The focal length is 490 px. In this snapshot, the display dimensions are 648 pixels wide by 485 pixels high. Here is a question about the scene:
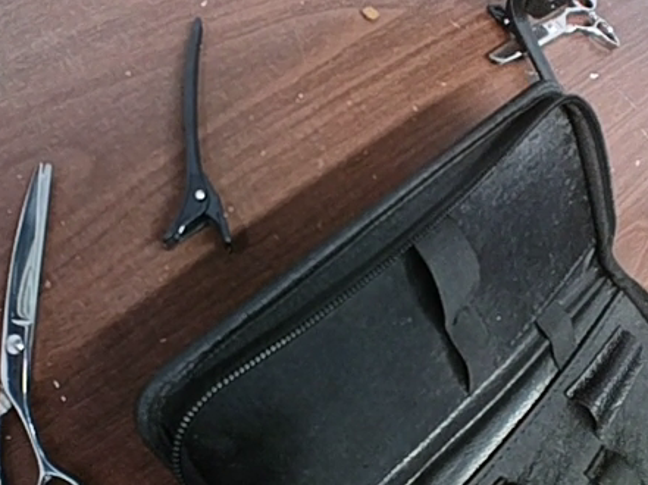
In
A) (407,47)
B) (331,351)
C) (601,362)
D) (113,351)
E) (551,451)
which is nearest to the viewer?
(331,351)

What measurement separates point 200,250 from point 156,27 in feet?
0.373

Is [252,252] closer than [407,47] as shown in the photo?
Yes

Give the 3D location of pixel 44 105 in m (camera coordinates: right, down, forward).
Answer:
(-0.120, -0.062, 0.187)

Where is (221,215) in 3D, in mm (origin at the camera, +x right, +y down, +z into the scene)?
(-38, -10, 179)

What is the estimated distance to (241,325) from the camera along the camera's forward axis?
0.422 feet

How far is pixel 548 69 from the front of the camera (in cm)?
27.3

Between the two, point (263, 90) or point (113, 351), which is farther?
point (263, 90)

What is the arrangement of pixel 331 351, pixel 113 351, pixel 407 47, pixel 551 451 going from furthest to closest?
pixel 407 47 → pixel 551 451 → pixel 113 351 → pixel 331 351

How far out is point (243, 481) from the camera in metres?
0.134

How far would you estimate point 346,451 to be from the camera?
155 mm

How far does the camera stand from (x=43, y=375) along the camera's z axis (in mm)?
157

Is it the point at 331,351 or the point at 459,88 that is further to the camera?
the point at 459,88

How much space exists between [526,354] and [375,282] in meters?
0.096

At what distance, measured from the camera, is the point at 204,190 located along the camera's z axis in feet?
0.586

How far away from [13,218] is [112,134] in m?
0.053

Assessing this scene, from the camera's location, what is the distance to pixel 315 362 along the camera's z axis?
0.142m

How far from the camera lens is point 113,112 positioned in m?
0.194

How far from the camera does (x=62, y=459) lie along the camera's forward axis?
0.490 ft

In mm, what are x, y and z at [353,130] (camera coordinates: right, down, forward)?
(13, -51, 221)

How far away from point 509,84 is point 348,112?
0.105 m

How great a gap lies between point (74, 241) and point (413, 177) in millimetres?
128

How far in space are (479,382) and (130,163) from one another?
0.167m
